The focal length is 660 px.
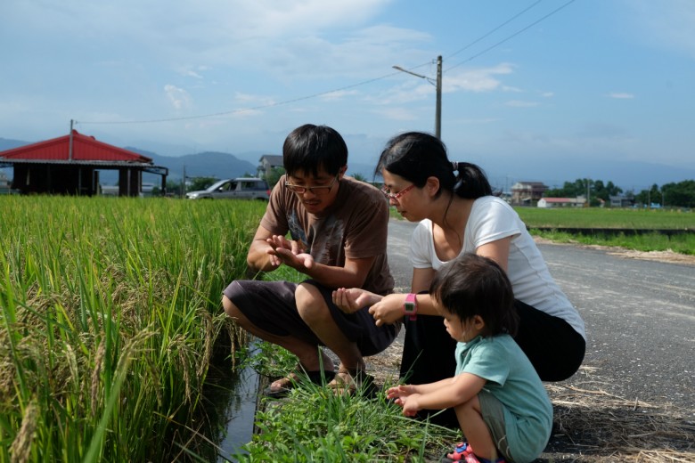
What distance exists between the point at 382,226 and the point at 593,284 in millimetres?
4797

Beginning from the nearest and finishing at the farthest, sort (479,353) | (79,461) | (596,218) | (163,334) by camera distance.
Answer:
(79,461)
(479,353)
(163,334)
(596,218)

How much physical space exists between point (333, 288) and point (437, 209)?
55 cm

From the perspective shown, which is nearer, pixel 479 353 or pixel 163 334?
pixel 479 353

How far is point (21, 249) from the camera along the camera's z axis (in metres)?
3.09

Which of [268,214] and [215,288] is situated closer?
[268,214]

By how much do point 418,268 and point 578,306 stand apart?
3.24 metres

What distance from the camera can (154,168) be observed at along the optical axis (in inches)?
1004

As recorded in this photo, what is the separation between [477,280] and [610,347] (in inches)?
92.5

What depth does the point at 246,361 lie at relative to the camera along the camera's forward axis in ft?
10.4

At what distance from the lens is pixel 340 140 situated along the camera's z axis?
2.61m

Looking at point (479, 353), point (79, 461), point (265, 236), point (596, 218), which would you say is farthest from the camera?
point (596, 218)

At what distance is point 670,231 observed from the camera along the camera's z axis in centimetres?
1580

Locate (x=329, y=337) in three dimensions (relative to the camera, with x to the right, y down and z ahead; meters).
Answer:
(-0.07, 0.42, 2.61)

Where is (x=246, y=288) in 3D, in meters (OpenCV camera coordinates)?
(-0.43, 0.24, 2.81)

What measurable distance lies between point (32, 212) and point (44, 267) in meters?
3.94

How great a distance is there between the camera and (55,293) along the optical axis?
5.82 feet

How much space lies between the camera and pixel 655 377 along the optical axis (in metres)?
3.19

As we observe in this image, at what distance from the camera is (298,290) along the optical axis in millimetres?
2633

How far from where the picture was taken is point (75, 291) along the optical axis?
7.17ft

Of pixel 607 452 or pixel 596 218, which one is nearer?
pixel 607 452

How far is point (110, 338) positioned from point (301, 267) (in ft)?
3.45

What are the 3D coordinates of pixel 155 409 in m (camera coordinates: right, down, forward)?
(-0.64, 0.59, 2.20)
